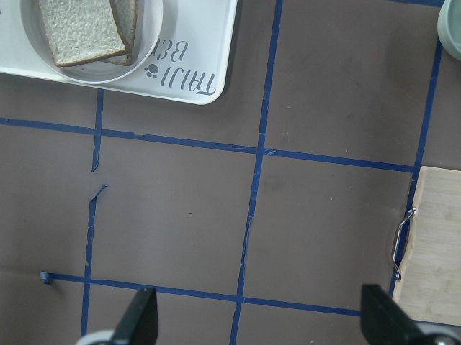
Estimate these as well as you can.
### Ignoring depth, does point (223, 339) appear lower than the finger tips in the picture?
yes

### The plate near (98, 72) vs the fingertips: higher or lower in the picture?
higher

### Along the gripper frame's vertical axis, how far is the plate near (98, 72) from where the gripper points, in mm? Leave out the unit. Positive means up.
168

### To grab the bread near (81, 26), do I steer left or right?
left

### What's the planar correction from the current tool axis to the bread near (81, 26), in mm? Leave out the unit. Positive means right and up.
(-215, 220)

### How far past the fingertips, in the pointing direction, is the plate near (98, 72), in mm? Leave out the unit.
352

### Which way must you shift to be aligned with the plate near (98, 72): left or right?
left

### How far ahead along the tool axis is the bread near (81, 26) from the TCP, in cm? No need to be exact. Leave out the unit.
31

